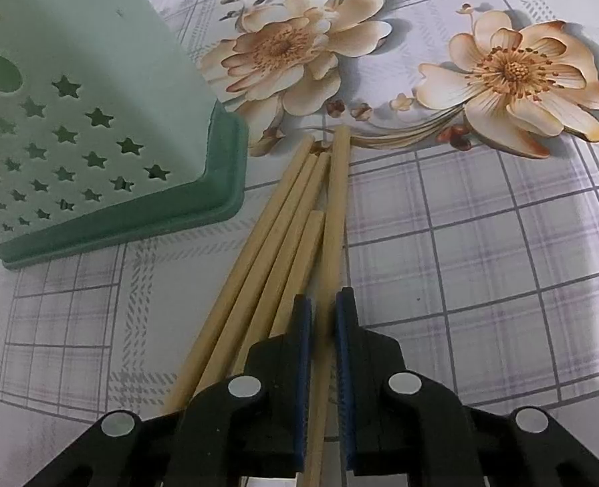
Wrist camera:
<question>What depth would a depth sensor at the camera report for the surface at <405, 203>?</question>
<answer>Somewhere near 5.5 inches.</answer>
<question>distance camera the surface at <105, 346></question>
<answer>It's 6.4 inches away.</answer>
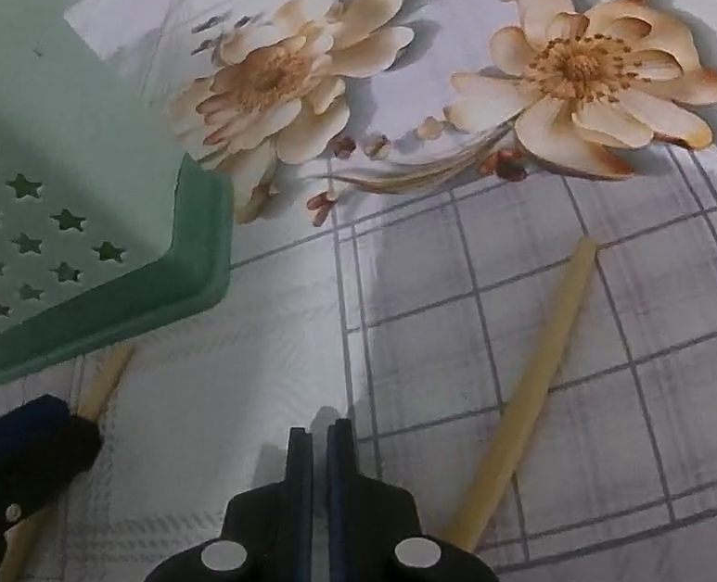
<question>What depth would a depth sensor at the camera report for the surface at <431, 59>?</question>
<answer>Somewhere near 7.1 inches.</answer>
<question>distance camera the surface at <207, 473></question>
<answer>It's 5.4 inches away.</answer>
